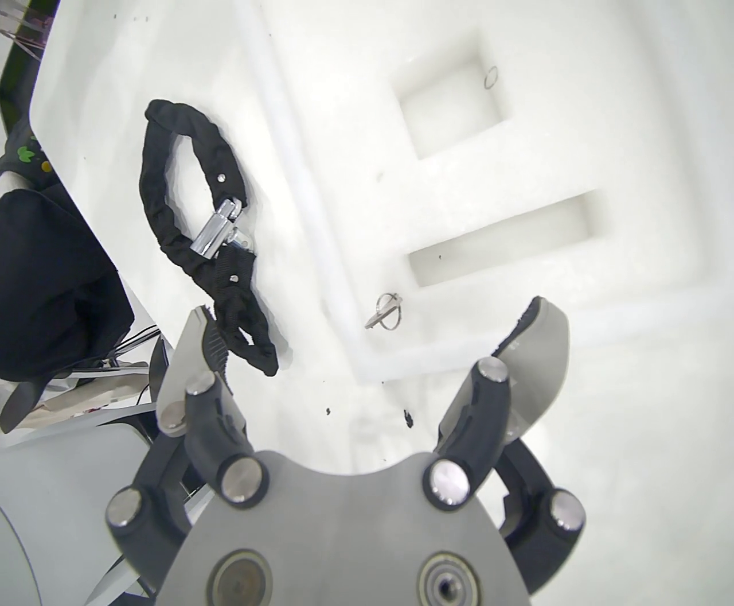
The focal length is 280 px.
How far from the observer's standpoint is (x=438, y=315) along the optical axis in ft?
0.61

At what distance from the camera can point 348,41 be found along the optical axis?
0.15m

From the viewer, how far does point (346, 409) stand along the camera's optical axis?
0.803 feet

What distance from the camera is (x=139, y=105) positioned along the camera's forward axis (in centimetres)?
26.9

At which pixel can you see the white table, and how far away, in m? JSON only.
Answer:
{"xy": [104, 113], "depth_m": 0.293}

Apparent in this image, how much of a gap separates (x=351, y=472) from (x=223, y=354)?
0.21 metres

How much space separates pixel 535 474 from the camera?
0.253 feet

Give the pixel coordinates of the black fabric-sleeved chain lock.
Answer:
(171, 219)

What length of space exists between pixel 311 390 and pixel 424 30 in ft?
0.89

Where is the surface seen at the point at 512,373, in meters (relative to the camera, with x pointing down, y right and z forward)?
(0.024, 0.046, 0.079)

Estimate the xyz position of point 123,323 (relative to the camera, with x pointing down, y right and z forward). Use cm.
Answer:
(6.6, -52.4, 60.0)

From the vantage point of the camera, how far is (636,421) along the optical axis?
158 mm

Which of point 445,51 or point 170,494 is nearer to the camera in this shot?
point 170,494

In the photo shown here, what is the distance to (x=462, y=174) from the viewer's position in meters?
0.14

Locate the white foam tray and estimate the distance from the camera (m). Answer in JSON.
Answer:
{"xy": [632, 171], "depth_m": 0.118}

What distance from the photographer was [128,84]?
0.27 m

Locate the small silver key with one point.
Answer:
(386, 310)

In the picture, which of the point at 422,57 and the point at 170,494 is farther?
the point at 422,57

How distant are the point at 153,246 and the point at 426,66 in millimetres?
314

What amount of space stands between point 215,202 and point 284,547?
0.783 feet

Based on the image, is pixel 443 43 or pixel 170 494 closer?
pixel 170 494
